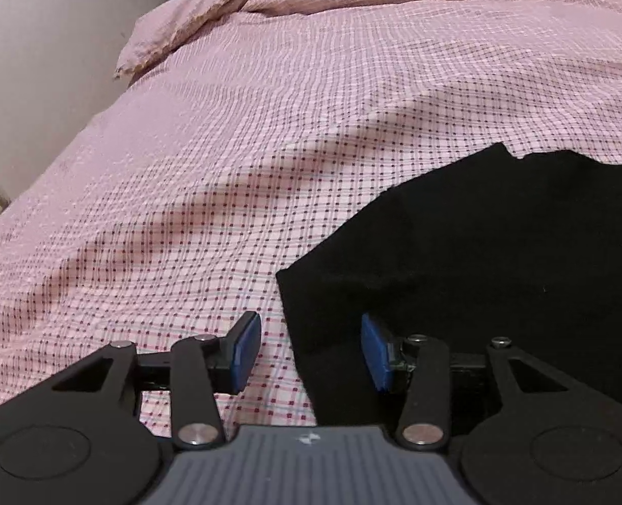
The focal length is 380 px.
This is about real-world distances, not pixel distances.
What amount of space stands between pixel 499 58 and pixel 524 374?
331mm

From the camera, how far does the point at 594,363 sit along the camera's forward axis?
0.111 metres

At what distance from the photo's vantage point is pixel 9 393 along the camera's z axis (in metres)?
0.177

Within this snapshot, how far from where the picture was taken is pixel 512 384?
0.074 meters

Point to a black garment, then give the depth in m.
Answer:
(516, 259), 0.156 m

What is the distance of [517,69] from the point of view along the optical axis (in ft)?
0.859

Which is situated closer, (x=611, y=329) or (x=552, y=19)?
(x=611, y=329)

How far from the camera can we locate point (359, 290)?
162 mm

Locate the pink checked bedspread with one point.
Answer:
[261, 141]

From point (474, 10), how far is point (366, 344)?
584 millimetres

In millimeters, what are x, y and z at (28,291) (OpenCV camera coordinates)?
(-204, 31, 220)

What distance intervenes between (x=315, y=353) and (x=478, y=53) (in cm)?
33.6

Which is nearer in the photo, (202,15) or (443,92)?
(443,92)

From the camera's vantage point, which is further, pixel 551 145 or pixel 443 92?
pixel 443 92

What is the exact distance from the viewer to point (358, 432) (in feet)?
0.209

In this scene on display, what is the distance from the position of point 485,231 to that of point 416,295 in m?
0.051

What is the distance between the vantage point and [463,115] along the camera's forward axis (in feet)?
0.798

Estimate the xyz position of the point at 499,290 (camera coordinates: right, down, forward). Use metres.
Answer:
(0.080, 0.017, 0.148)

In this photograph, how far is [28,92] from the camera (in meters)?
1.215
